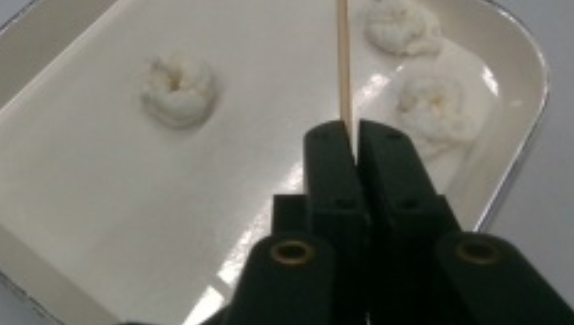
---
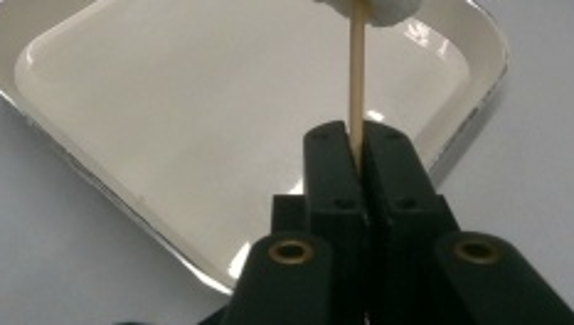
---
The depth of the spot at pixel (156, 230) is 14.8 centimetres.
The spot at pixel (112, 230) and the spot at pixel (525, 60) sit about 17.7 centimetres from each other.
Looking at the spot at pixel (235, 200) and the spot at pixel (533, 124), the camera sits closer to the spot at pixel (235, 200).
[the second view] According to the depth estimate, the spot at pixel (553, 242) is 17.9 centimetres from the camera.
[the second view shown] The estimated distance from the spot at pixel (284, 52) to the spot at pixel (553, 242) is 11.7 centimetres.
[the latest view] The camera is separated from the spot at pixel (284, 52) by 20.7 centimetres.
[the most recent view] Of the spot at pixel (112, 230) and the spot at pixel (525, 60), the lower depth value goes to the spot at pixel (112, 230).
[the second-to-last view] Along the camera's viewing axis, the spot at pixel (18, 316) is 14.9 centimetres out.
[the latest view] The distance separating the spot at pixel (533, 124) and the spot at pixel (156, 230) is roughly 14.7 centimetres.
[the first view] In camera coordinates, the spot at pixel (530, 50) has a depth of 16.4 centimetres.
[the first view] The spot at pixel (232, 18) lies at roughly 18.8 centimetres from the camera.
